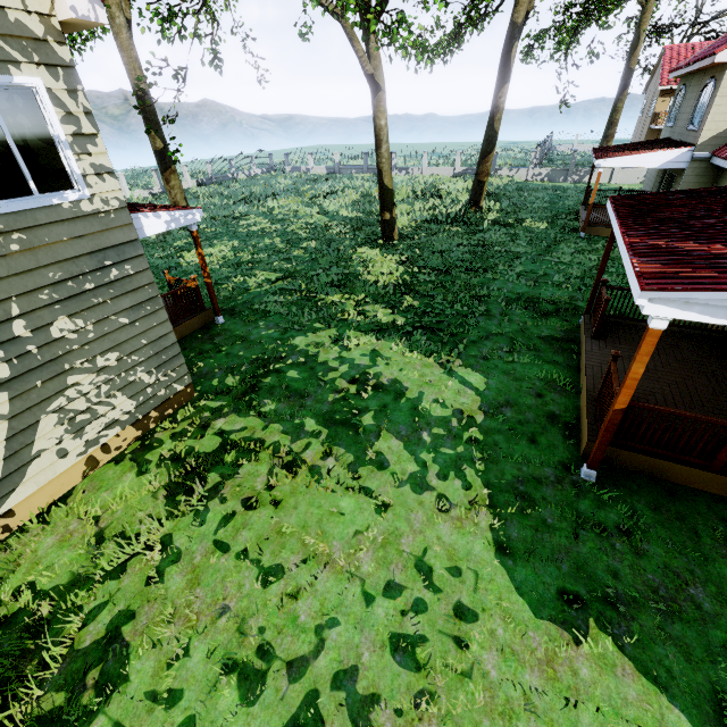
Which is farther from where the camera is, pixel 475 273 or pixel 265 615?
pixel 475 273

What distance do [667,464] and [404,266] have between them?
1062 cm

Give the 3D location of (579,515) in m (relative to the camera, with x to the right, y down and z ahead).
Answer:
(3.14, 2.20, 5.28)

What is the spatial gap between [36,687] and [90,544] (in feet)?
4.96

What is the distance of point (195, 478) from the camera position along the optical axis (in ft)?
19.0

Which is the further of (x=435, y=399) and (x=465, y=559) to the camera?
(x=435, y=399)

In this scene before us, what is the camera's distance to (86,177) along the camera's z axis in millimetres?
5285

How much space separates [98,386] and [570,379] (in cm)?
894

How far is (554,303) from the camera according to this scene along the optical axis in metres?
11.1

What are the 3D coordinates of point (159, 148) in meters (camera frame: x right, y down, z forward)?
(-12.33, -13.02, 21.98)

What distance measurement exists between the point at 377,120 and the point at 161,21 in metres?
8.04

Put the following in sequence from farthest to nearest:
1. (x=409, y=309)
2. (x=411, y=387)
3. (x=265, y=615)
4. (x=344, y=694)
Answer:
(x=409, y=309) > (x=411, y=387) > (x=265, y=615) > (x=344, y=694)

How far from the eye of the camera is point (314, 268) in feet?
48.2

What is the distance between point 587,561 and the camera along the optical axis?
15.5 feet

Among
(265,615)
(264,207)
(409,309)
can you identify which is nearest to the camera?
(265,615)

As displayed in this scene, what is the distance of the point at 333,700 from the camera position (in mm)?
3693

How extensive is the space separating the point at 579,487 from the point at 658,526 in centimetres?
101

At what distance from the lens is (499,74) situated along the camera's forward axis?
18.6m

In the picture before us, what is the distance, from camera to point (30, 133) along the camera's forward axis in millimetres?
4668

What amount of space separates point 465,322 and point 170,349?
7.49 meters

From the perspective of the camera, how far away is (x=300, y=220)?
22.0 m

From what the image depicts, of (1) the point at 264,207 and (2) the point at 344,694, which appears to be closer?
(2) the point at 344,694

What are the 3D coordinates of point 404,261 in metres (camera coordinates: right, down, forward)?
(1.66, -4.08, 14.59)
